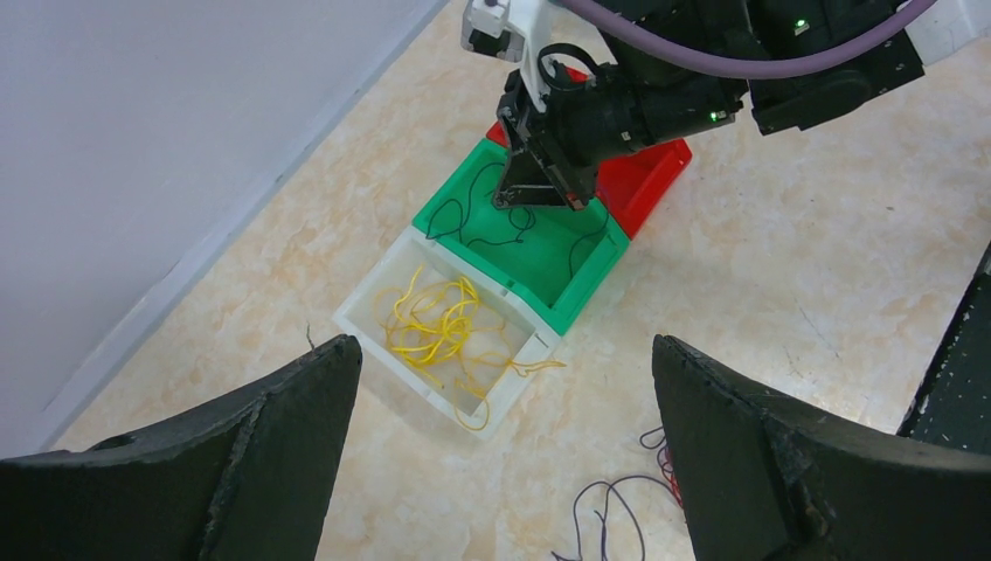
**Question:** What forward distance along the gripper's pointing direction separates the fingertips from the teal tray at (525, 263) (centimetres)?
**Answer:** 28.8

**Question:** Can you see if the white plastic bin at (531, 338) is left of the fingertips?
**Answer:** No

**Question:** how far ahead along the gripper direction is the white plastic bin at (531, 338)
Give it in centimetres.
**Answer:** 18.3

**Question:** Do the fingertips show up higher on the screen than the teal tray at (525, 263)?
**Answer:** No

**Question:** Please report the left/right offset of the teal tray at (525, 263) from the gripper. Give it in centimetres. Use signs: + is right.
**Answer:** +2.3

